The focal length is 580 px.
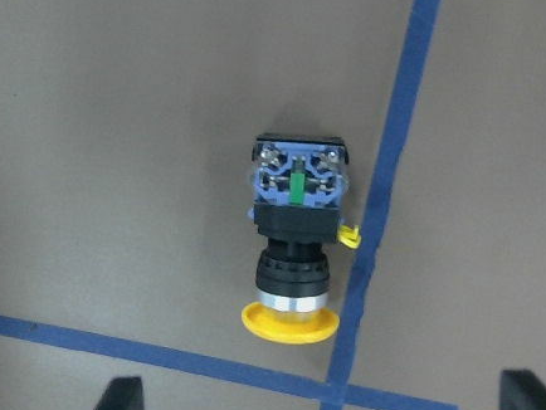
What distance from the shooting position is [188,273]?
251 millimetres

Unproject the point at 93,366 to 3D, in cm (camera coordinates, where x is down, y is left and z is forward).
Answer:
(7.3, 8.1, 26.7)

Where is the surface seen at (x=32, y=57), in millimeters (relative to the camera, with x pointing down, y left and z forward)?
(-60, 97, 233)

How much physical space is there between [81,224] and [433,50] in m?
0.160

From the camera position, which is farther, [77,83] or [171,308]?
[171,308]

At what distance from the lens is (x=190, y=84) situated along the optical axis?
0.754 feet

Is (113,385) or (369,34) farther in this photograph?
(369,34)

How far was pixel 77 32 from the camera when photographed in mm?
228

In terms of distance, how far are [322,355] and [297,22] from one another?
0.140 meters

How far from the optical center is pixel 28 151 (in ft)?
0.798

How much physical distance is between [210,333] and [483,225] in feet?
0.405

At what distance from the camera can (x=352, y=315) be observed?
25.0 cm

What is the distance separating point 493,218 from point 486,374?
0.069 m

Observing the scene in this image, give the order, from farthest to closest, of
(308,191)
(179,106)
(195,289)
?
(195,289)
(179,106)
(308,191)

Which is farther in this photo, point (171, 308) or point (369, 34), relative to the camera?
point (171, 308)

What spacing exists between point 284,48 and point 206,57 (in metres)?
0.031

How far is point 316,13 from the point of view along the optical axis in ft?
0.717

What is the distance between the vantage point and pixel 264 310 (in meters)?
0.224

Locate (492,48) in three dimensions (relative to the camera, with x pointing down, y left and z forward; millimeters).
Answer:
(-59, -82, 217)

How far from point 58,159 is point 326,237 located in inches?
4.61

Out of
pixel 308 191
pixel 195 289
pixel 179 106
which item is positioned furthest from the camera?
pixel 195 289

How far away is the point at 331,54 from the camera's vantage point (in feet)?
0.729

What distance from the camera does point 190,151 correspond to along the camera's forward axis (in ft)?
0.778
